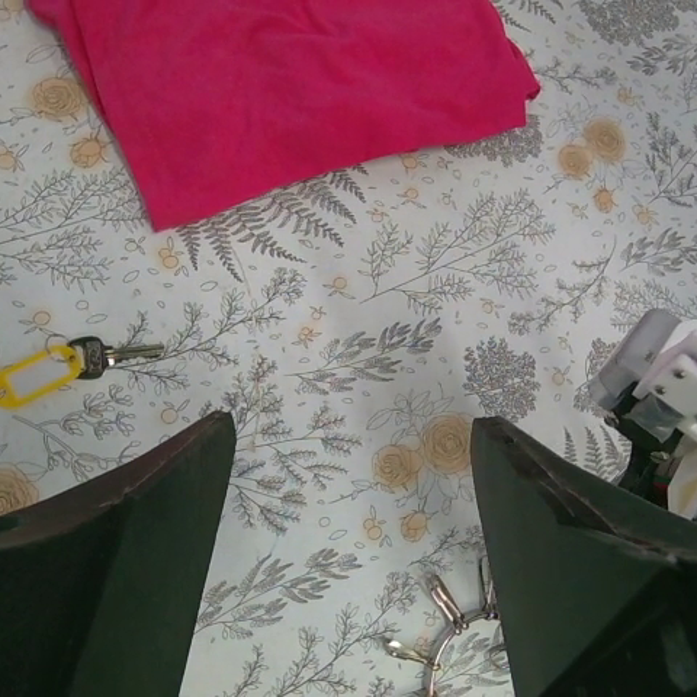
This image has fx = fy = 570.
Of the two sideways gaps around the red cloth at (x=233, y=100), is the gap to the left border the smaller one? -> yes
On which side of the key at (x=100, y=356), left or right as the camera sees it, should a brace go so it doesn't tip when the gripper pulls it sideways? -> right
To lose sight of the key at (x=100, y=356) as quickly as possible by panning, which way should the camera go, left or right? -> right
